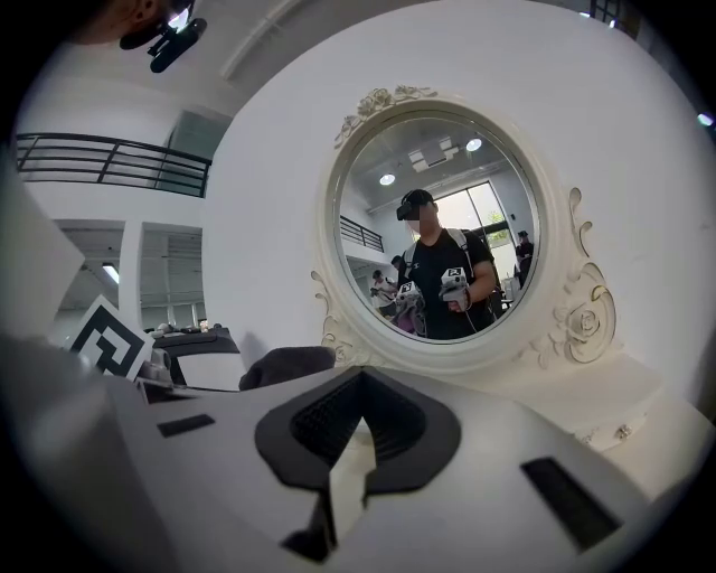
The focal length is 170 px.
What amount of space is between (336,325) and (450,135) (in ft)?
1.711

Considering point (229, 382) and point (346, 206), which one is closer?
point (346, 206)

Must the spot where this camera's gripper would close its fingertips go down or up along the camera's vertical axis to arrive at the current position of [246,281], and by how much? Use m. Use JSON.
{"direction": "up", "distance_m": 0.069}

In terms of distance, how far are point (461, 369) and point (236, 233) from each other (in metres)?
1.070

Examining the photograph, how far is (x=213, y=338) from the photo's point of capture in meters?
0.500

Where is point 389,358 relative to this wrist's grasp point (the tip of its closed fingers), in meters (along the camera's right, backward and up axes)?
(0.067, -0.234, -0.104)

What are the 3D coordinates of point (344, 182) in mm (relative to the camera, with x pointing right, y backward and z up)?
(-48, -423, 280)

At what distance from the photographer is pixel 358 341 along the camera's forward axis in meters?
0.386

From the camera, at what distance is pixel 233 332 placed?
0.905 meters

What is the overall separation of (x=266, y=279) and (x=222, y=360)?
13.92 inches

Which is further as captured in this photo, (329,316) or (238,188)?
(238,188)

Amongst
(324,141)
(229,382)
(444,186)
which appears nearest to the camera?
(444,186)

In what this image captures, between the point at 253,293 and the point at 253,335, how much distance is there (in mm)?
220

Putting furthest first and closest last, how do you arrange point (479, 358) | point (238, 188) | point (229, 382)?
point (238, 188) > point (229, 382) > point (479, 358)

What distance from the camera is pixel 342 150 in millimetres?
392

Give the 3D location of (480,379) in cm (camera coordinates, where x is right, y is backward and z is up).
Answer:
(22.0, -25.2, -17.7)

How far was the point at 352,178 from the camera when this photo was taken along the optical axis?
0.408 meters

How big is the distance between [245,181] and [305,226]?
1.998 ft

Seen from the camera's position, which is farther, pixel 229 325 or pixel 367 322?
pixel 229 325

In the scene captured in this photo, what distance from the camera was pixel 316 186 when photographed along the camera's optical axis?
17.52 inches

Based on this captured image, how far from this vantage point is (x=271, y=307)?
0.607 metres

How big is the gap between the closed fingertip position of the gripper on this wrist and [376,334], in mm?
258

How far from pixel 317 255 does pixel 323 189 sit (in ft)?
0.608

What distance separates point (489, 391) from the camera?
0.789 feet

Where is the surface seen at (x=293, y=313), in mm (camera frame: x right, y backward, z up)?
(-222, -527, -95)

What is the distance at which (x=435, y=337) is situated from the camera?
318 millimetres

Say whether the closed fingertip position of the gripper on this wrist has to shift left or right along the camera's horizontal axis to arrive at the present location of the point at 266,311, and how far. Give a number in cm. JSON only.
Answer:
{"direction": "left", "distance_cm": 37.8}
